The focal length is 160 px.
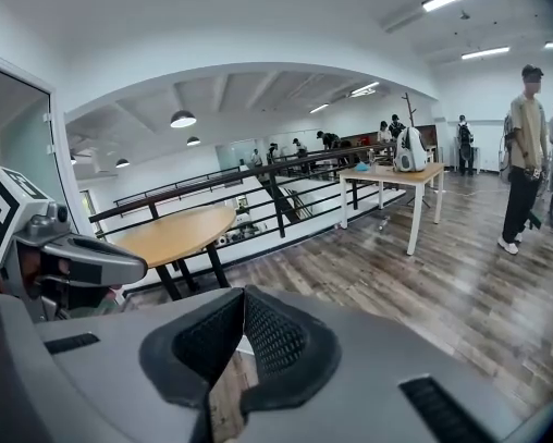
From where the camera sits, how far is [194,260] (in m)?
1.807

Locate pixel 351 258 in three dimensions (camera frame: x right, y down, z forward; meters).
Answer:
(0.758, 0.377, 1.651)

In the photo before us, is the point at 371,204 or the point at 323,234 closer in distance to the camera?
the point at 323,234

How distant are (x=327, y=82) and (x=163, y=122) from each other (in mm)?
6002

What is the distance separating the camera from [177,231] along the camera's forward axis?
96.9cm

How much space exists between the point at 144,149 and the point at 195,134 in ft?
6.691

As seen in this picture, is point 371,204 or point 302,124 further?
point 302,124

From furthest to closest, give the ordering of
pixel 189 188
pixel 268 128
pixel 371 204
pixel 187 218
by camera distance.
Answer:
pixel 268 128, pixel 371 204, pixel 189 188, pixel 187 218

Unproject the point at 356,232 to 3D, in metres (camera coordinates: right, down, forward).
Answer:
(1.024, 0.148, 2.084)

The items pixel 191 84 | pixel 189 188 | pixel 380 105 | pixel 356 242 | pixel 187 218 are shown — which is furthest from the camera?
pixel 380 105

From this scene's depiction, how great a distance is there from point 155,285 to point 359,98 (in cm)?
719.1

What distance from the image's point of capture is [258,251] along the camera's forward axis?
1.902 m

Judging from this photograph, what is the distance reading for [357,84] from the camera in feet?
13.908

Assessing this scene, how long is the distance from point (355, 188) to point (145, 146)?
660.4 centimetres

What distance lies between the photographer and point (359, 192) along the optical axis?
9.389ft

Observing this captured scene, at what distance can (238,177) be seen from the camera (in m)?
1.672

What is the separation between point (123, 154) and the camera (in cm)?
406.2

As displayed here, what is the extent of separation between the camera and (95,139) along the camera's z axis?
8.690 feet

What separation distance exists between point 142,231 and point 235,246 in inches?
43.74

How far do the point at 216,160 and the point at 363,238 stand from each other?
5853 millimetres

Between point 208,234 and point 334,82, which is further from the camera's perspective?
point 334,82

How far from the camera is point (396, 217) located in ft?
7.343

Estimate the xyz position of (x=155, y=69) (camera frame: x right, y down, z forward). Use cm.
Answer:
(-109.2, -145.7, 91.0)
